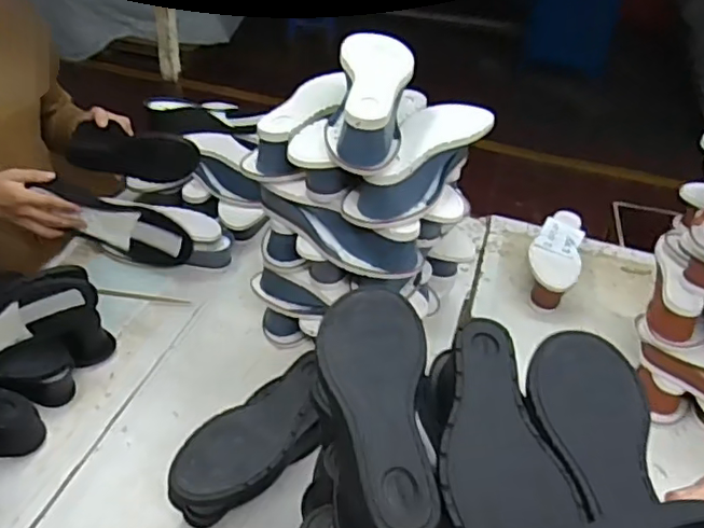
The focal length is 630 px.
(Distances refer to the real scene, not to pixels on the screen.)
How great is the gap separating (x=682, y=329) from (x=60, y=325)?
868 mm

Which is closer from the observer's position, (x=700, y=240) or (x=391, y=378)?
(x=391, y=378)

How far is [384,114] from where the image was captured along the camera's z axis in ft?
2.392

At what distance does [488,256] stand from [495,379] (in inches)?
29.26

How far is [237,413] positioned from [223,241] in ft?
1.449

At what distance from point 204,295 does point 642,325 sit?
0.682 m

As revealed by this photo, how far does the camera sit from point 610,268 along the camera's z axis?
124.5 cm

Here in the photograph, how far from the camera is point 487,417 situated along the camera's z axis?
496 millimetres

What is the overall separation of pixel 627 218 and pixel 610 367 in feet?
4.998

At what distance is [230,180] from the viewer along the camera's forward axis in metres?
1.181

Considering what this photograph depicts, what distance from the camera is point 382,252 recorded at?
837 mm

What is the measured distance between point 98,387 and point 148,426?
10.6cm

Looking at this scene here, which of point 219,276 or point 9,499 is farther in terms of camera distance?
point 219,276

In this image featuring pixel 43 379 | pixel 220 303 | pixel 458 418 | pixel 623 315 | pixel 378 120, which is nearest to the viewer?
pixel 458 418

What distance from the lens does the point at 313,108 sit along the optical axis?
2.794 feet

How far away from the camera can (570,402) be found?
1.662 feet

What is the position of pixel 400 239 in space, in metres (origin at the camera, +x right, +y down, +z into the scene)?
(0.060, -0.030, 0.791)

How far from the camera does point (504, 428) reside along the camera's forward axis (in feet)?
1.609

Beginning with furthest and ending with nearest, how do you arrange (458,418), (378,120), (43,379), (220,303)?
(220,303), (43,379), (378,120), (458,418)

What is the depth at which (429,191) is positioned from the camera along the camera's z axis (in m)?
0.839

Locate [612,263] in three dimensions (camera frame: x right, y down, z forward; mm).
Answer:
(514, -1, 1257)

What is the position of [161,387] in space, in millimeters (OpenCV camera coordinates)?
(-275, 177, 905)

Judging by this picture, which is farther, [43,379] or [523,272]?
[523,272]
